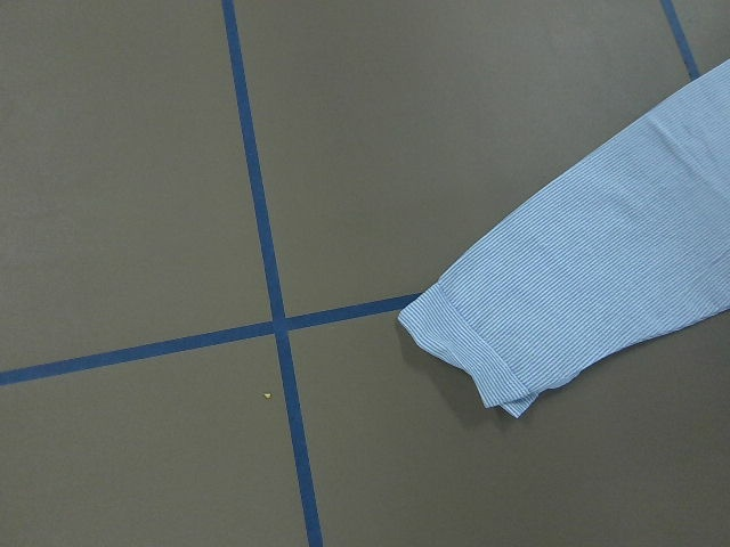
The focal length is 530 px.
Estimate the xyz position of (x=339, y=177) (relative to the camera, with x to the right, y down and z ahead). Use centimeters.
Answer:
(-2.2, -8.3, 44.0)

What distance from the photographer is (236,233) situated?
42.5 centimetres

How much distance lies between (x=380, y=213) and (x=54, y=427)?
0.293 metres

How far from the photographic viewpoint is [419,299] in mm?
412

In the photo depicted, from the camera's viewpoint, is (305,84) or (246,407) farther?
(305,84)

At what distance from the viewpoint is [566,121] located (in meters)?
0.460

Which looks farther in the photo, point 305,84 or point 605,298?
point 305,84

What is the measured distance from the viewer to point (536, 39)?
478mm

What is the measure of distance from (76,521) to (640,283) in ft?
1.511

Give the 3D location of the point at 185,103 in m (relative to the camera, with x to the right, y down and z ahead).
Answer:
(-0.153, -0.147, 0.449)

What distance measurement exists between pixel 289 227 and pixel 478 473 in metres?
0.238

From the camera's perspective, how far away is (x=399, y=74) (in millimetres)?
464

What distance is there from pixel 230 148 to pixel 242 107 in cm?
3.9

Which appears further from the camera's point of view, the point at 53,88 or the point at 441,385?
the point at 53,88

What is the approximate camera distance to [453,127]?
454mm

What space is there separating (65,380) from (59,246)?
10.5 cm

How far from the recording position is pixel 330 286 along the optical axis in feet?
1.374

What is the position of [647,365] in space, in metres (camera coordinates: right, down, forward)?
(0.221, 0.069, 0.415)

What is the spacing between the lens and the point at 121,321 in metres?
0.406

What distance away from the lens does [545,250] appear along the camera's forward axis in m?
0.429

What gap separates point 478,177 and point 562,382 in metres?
0.178
